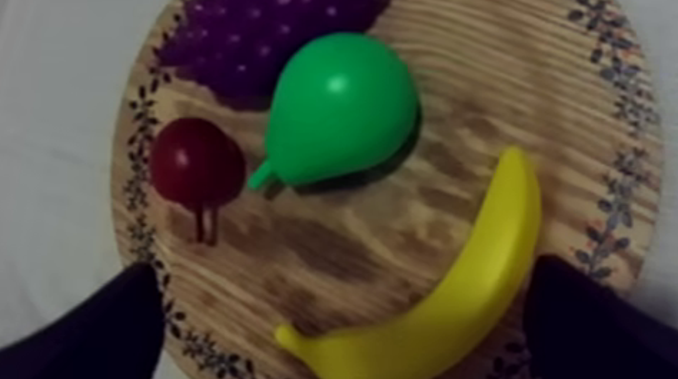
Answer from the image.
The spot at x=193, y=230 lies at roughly 13.1 in from the camera.
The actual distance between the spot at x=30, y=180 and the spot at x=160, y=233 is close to 6.4 in.
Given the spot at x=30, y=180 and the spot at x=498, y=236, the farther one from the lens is the spot at x=30, y=180.
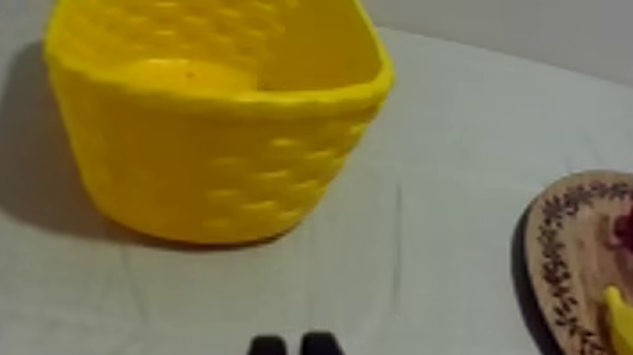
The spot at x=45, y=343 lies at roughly 12.4 in from the camera.
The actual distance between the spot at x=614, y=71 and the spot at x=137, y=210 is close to 24.9 in.
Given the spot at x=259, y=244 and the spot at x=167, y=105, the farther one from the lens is the spot at x=259, y=244.
